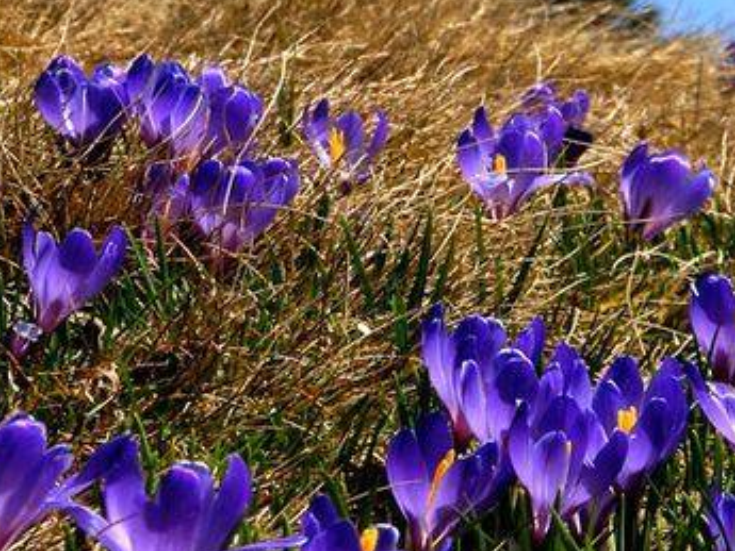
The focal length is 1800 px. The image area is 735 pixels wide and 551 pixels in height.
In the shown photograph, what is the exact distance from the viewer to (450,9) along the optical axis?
595 cm

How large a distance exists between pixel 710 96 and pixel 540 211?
6.99 ft

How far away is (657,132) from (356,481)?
2.40m

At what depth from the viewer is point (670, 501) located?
2.49 m

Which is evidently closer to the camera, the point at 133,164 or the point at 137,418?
the point at 137,418

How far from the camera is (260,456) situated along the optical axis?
2432mm

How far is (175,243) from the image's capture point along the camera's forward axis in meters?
2.91

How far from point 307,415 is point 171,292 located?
1.27ft

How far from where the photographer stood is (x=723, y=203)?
379 cm

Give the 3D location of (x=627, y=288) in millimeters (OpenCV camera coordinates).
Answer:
(448, 23, 3099)

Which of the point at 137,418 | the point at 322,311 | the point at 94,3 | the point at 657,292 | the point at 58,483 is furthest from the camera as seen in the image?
the point at 94,3

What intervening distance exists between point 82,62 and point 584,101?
1419 millimetres

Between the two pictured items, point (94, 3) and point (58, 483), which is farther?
point (94, 3)

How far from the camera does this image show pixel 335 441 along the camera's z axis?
2.50 m

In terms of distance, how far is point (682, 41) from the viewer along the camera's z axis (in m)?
6.62

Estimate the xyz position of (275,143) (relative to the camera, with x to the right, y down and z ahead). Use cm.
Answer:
(-18, -26, 362)

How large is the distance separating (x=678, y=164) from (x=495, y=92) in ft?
5.71

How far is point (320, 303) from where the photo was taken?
9.26ft

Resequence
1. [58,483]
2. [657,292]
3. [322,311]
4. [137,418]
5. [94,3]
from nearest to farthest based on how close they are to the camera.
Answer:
[58,483] → [137,418] → [322,311] → [657,292] → [94,3]

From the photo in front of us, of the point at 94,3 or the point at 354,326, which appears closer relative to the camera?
the point at 354,326

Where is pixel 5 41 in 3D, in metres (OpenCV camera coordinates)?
(-0.92, -0.60, 4.75)

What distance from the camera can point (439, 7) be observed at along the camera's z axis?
5.78 m

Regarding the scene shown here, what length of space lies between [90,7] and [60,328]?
2.63 metres
